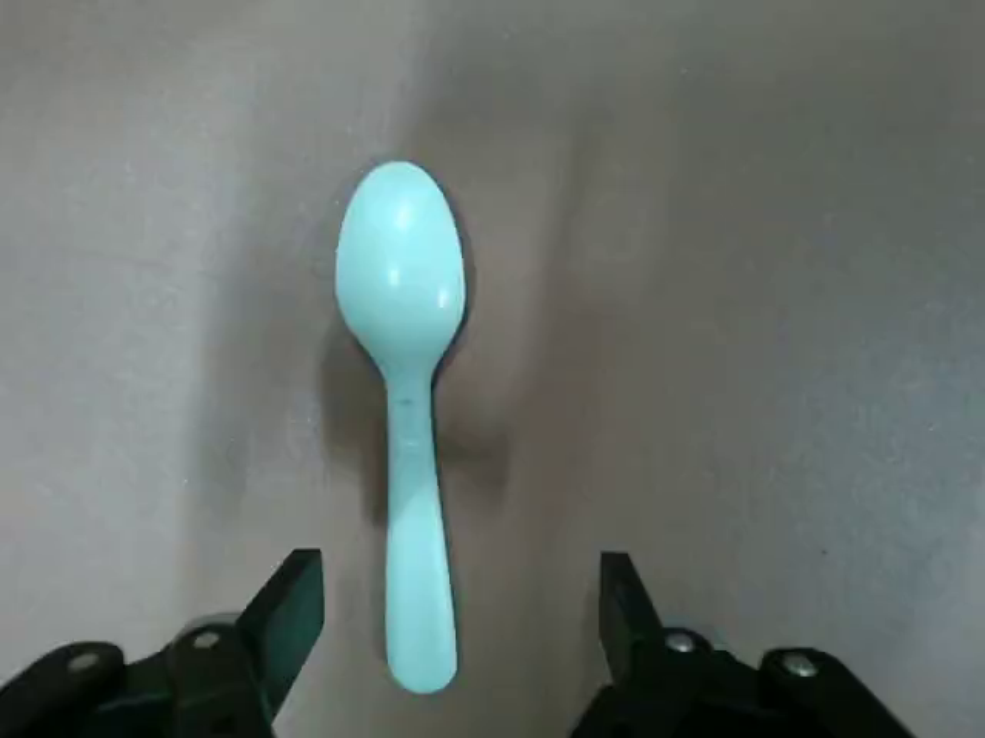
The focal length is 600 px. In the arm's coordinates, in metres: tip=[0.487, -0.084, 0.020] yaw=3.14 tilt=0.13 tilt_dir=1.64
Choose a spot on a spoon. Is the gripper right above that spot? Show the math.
Spoon: at (404, 292)
Spot straight below the gripper: (468, 526)
Offset right in the picture ≈ -0.014 m
Offset up in the picture ≈ 0.071 m
Picture right, in the arm's axes = (cos(yaw), sin(yaw)) = (cos(3.14), sin(3.14)) = (-1.000, 0.002)
Picture up, in the arm's axes = (-sin(yaw), cos(yaw)) = (-0.002, -1.000)
Move = offset right × picture right + offset up × picture up = -0.014 × (-1.000, 0.002) + 0.071 × (-0.002, -1.000) = (0.014, -0.071) m
New position = tip + move = (0.487, -0.084) + (0.014, -0.071) = (0.501, -0.155) m
Distance to move = √(0.014² + (-0.071)²) = 0.072 m
Lined up (within 0.02 m)? 0.072 ≥ 0.02, so no
